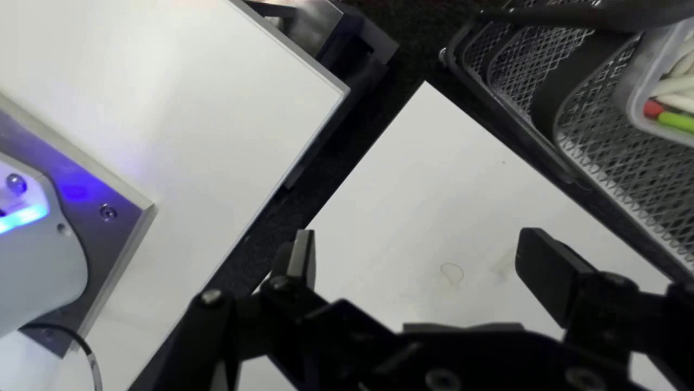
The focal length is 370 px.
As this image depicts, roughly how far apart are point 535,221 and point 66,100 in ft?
1.234

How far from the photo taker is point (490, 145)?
255mm

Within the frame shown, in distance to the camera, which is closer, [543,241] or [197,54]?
[543,241]

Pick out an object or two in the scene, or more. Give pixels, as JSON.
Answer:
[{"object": "clear tub", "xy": [634, 98]}]

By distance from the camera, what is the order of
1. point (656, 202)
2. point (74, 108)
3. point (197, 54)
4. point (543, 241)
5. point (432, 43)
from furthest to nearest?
point (432, 43) → point (656, 202) → point (74, 108) → point (197, 54) → point (543, 241)

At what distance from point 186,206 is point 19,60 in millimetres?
168

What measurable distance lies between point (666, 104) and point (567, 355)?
0.306 metres

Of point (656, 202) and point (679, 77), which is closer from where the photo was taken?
point (679, 77)

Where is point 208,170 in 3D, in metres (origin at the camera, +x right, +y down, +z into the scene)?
(-0.107, -0.020, 0.300)

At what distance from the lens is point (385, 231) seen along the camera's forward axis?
298 mm

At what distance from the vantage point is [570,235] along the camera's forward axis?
271 millimetres

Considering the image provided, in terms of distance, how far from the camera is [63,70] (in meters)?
0.288

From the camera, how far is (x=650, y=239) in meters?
0.343

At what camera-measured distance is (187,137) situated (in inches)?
11.46

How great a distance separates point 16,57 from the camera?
0.955 feet

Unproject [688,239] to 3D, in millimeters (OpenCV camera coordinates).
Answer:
(316, 40, 339)

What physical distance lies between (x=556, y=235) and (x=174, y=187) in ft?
0.997

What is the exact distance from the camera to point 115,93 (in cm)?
28.8
